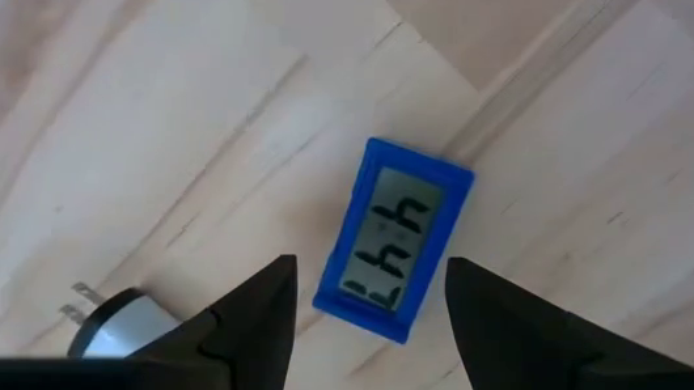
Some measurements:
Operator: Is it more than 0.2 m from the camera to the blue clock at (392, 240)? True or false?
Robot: false
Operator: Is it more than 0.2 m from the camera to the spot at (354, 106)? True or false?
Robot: false
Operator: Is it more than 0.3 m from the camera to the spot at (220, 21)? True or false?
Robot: false
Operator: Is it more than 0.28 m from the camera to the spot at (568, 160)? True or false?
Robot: false
